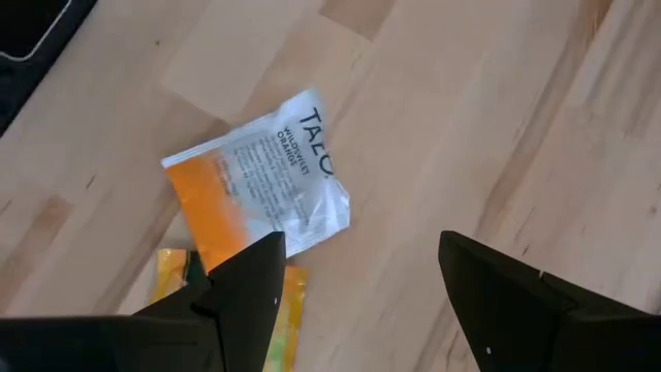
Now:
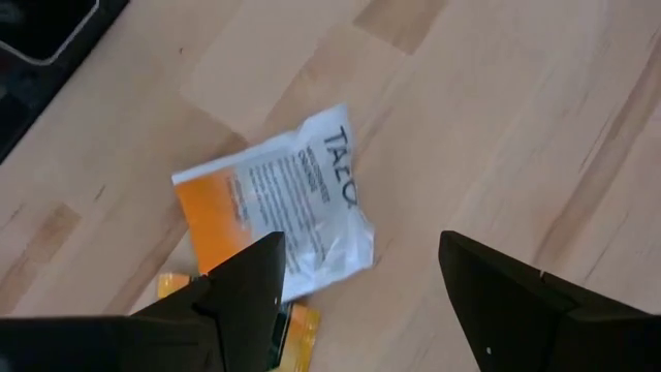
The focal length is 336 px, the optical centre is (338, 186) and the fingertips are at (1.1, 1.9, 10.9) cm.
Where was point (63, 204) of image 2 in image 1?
[55, 195]
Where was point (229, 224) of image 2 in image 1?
[220, 201]
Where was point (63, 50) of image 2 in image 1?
[39, 47]
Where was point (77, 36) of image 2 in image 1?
[52, 34]
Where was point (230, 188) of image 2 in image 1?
[218, 168]
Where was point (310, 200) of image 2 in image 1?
[291, 174]
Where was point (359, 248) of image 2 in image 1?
[337, 212]
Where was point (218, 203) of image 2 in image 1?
[207, 182]
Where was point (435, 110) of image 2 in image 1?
[395, 89]
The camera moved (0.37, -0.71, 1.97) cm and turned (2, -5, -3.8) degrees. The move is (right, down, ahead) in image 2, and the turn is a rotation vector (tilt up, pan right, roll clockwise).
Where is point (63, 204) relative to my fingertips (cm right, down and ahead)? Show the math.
In image 1: (55, 195)
Lens distortion: small
Without the rotation = (55, 195) rotated by (-2, 5, 3.8) degrees = (101, 189)
Disparity in x = 101 - 63 = 38 px
Pixels from centre = 101 - 338 = -237 px
Depth = (focal length * move right - pixels from centre * move ahead) / disparity = (336 * 0.37 - (-237) * 1.97) / 38 = (124.32 - (-466.89)) / 38 = 591.21 / 38 = 15.6 cm
Right of the camera ~ -13.0 cm
Down from the camera ~ 0.8 cm
From the fingertips = (right, down, depth) - fingertips = (-13.0, 0.8, 15.6) - (1.1, 1.9, 10.9) = (-14.1, -1.1, 4.7) cm
Would closing now pinch that exact spot? no
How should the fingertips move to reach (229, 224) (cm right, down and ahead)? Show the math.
In image 1: (220, 201)
Lens distortion: small
Without the rotation = (220, 201) rotated by (-2, 5, 3.8) degrees = (251, 206)
Disparity in x = 251 - 229 = 22 px
Pixels from centre = 251 - 338 = -87 px
Depth = (focal length * move right - pixels from centre * move ahead) / disparity = (336 * 0.37 - (-87) * 1.97) / 22 = (124.32 - (-171.39)) / 22 = 295.71 / 22 = 13.4 cm
Right of the camera = (x - centre x) * depth / focal length = (229 - 338) * 13.4 / 336 = -4.3 cm
Down from the camera = (y - centre y) * depth / focal length = (224 - 186) * 13.4 / 336 = 1.5 cm
From the fingertips = (right, down, depth) - fingertips = (-4.3, 1.5, 13.4) - (1.1, 1.9, 10.9) = (-5.4, -0.4, 2.5) cm
Would closing now pinch that exact spot? no
